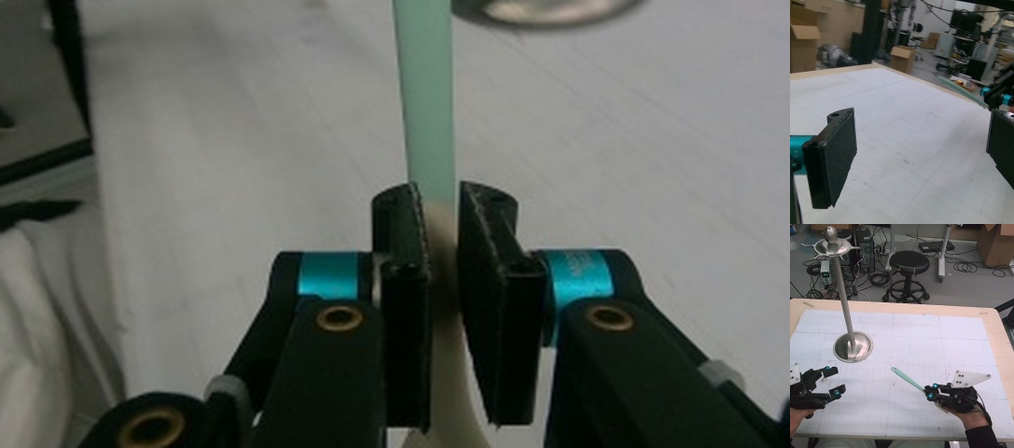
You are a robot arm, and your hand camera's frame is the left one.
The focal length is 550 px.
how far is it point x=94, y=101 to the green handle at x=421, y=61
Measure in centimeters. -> Best guess: 31.7 cm.
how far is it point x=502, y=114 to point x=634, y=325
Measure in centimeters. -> Best guess: 23.1 cm.
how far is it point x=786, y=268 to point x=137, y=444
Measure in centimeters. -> Best guess: 23.1 cm.
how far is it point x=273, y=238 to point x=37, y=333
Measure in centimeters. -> Best guess: 16.0 cm.
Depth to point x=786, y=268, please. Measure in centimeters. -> 20.7 cm or so.
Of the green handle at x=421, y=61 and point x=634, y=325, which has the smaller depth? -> Point x=634, y=325 is nearer the lens.
